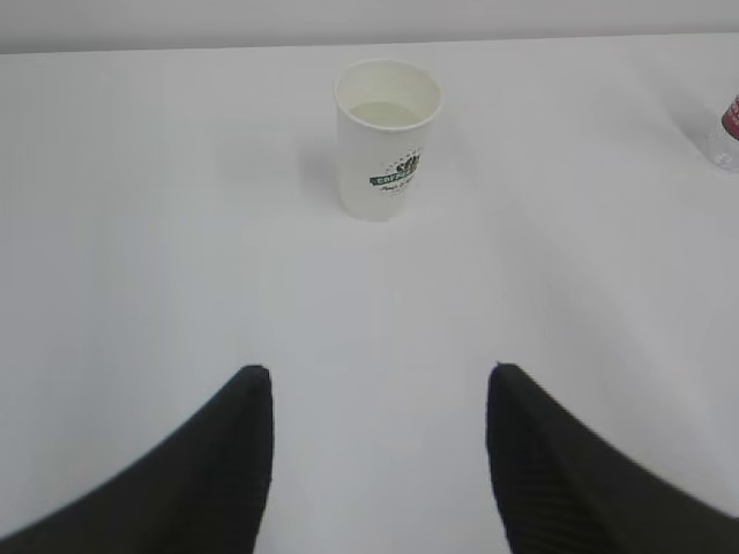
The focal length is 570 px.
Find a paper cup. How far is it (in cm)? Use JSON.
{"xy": [387, 139], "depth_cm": 41.9}
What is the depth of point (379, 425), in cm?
39.1
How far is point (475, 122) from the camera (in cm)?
61.8
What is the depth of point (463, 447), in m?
0.39
